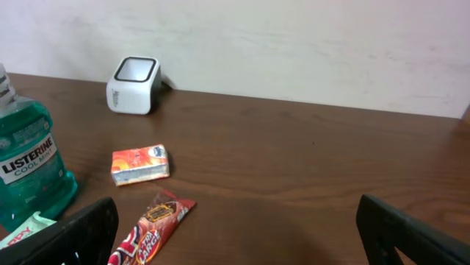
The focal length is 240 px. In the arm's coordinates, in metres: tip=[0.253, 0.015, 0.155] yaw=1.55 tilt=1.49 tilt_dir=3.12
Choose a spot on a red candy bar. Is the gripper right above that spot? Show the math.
Red candy bar: at (150, 225)
Where the gripper would land: below the picture
Gap right in the picture ≈ -0.078 m
Gap up in the picture ≈ 0.100 m
Picture right, in the arm's axes = (cos(yaw), sin(yaw)) = (cos(1.55), sin(1.55)) = (0.021, 1.000)
Picture up, in the arm's axes = (-sin(yaw), cos(yaw)) = (-1.000, 0.021)
Move = gap right · picture right + gap up · picture up = -0.078 · (0.021, 1.000) + 0.100 · (-1.000, 0.021) = (-0.102, -0.076) m
Goal = tip + move = (0.253, 0.015) + (-0.102, -0.076) = (0.151, -0.061) m
Distance to move = √((-0.102)² + (-0.076)²) = 0.127 m
Lined up (within 0.02 m)? 0.127 ≥ 0.02, so no
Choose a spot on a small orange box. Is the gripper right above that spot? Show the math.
Small orange box: at (139, 164)
Where the gripper would land: below the picture
Gap right in the picture ≈ -0.119 m
Gap up in the picture ≈ 0.191 m
Picture right, in the arm's axes = (cos(yaw), sin(yaw)) = (cos(1.55), sin(1.55)) = (0.021, 1.000)
Picture up, in the arm's axes = (-sin(yaw), cos(yaw)) = (-1.000, 0.021)
Move = gap right · picture right + gap up · picture up = -0.119 · (0.021, 1.000) + 0.191 · (-1.000, 0.021) = (-0.193, -0.115) m
Goal = tip + move = (0.253, 0.015) + (-0.193, -0.115) = (0.060, -0.100) m
Distance to move = √((-0.193)² + (-0.115)²) = 0.225 m
Lined up (within 0.02 m)? 0.225 ≥ 0.02, so no
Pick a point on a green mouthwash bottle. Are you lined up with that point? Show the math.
Green mouthwash bottle: at (30, 168)
Where the gripper would land: below the picture
Gap right in the picture ≈ -0.193 m
Gap up in the picture ≈ 0.116 m
Picture right, in the arm's axes = (cos(yaw), sin(yaw)) = (cos(1.55), sin(1.55)) = (0.021, 1.000)
Picture up, in the arm's axes = (-sin(yaw), cos(yaw)) = (-1.000, 0.021)
Move = gap right · picture right + gap up · picture up = -0.193 · (0.021, 1.000) + 0.116 · (-1.000, 0.021) = (-0.120, -0.191) m
Goal = tip + move = (0.253, 0.015) + (-0.120, -0.191) = (0.133, -0.176) m
Distance to move = √((-0.120)² + (-0.191)²) = 0.226 m
Lined up (within 0.02 m)? 0.226 ≥ 0.02, so no
